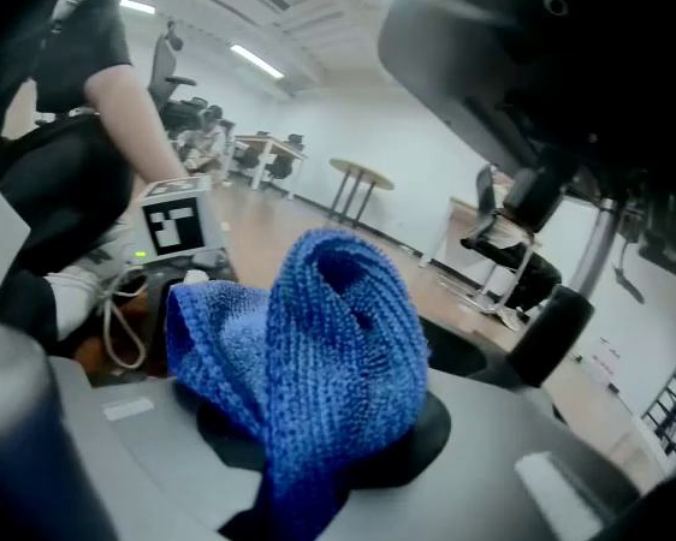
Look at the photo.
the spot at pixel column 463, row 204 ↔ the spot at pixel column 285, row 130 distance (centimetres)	347.0
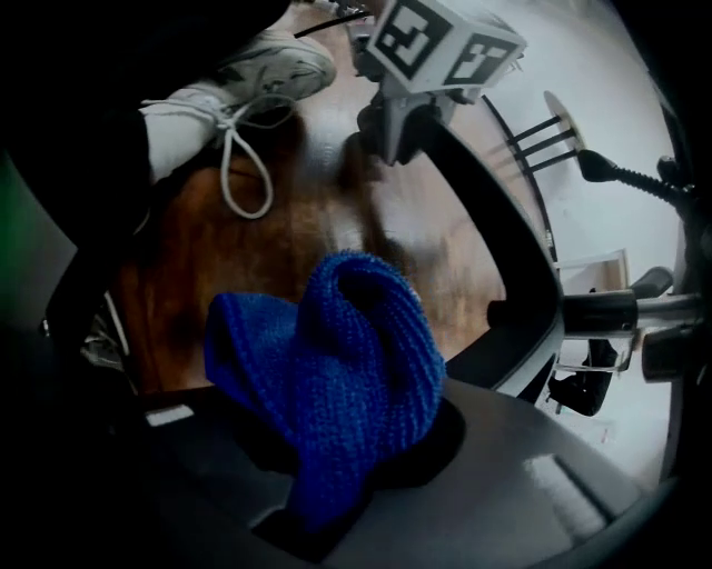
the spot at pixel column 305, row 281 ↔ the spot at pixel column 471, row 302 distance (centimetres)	30.9
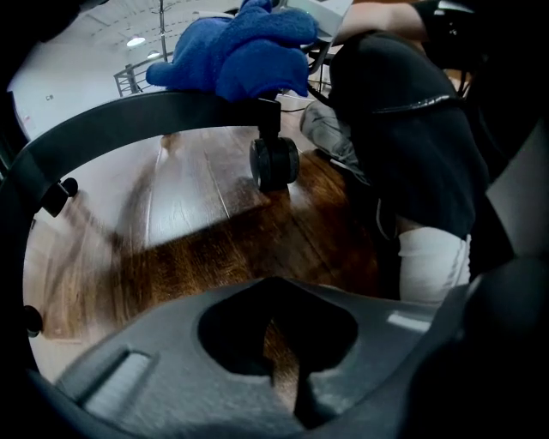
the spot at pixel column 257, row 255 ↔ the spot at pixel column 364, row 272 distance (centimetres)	12.1
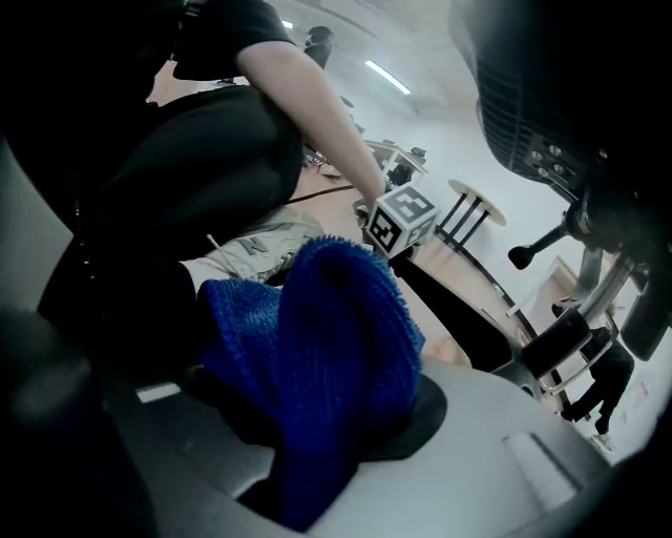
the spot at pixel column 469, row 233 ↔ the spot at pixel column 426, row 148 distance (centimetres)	195.6
